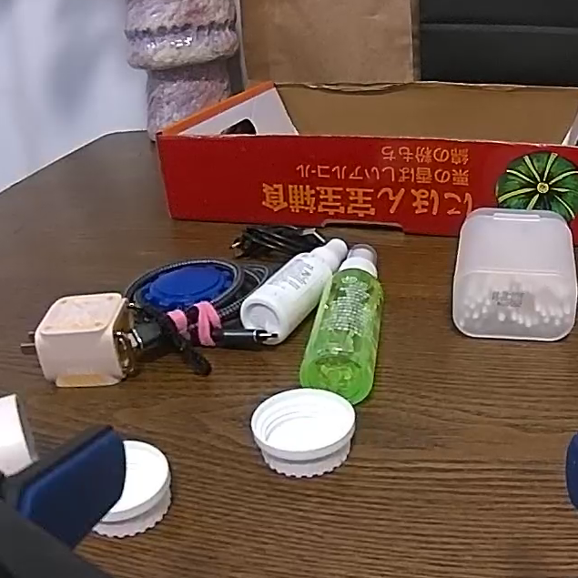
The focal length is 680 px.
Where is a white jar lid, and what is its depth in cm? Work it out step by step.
Position in the image: (303, 430)
Edge pixels: (252, 432), (353, 432)
Span in the image = 353 - 252 = 101 px
True span ≈ 4.0 cm
Distance = focal length · true span / span in the image = 680 · 4.0 / 101 = 26.9 cm
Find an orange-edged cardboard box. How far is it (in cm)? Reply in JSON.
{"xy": [404, 155], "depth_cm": 44.8}
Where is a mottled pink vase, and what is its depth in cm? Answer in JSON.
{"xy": [182, 35], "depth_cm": 70.0}
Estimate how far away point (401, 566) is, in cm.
21.5
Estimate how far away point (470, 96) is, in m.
0.64
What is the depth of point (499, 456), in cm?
26.3
